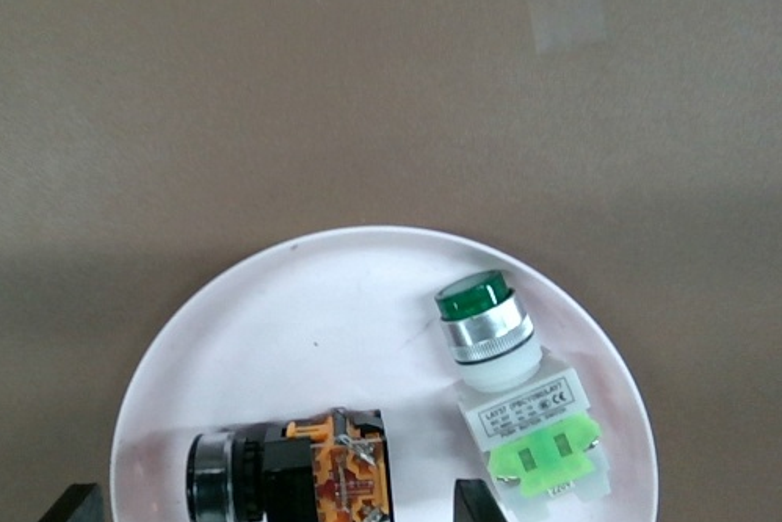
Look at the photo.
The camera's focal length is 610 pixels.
- lateral correction for the white plate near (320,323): right
- wrist cam up-down from the tool axis to the white plate (cm; use signs: + is down): -3.7
- the white plate along-axis offset from fingertips (cm): 5.7
